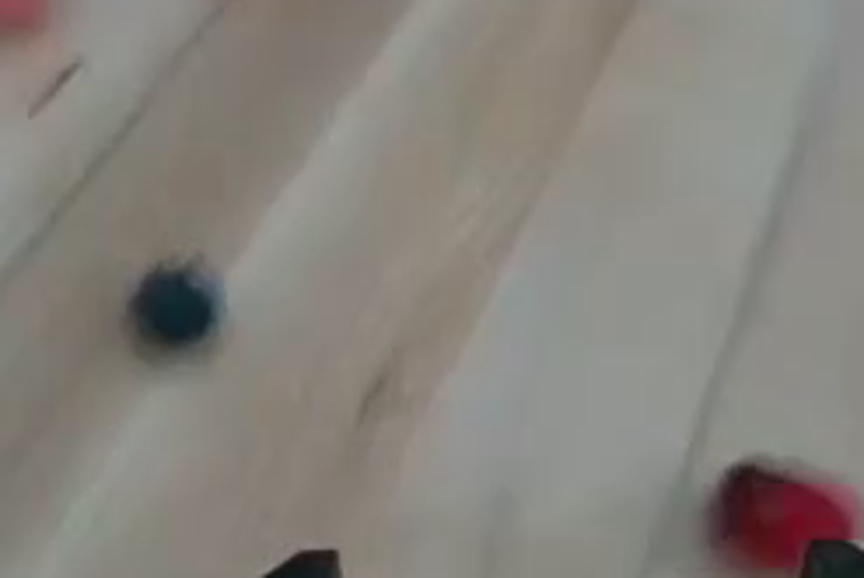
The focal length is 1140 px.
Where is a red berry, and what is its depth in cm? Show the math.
Location: (785, 509)
Edge pixels: (769, 569), (802, 473)
Apparent span = √((802 - 769)² + (569 - 473)²) = 102 px
Actual span ≈ 1.7 cm
Depth = focal length × actual span / apparent span = 1140 × 1.7 / 102 = 19.0 cm
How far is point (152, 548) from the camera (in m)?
0.18
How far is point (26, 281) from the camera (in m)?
0.20
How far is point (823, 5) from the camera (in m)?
0.27
